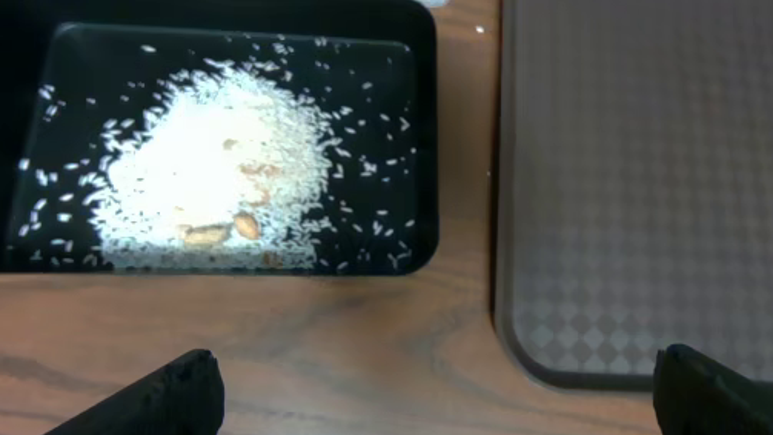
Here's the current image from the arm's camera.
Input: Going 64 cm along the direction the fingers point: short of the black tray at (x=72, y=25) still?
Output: no
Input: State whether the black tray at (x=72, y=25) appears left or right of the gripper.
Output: left
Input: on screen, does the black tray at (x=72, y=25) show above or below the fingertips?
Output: above
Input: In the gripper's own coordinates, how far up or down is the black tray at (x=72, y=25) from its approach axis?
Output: up by 3.0 cm
